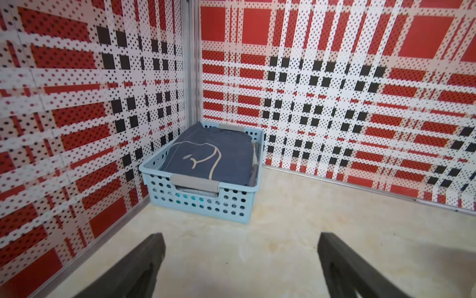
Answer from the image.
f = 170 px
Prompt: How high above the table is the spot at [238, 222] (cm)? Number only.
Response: 0.0

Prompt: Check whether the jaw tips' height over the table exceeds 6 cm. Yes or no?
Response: yes

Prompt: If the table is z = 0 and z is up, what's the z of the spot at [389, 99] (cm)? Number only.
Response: 21.5

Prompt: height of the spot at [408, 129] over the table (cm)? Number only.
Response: 15.3

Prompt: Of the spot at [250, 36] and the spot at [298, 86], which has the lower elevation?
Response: spot at [298, 86]

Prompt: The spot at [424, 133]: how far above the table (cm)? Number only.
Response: 15.0

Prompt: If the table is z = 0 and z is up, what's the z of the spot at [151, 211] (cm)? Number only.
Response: 0.0

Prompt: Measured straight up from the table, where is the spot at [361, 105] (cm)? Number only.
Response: 19.4

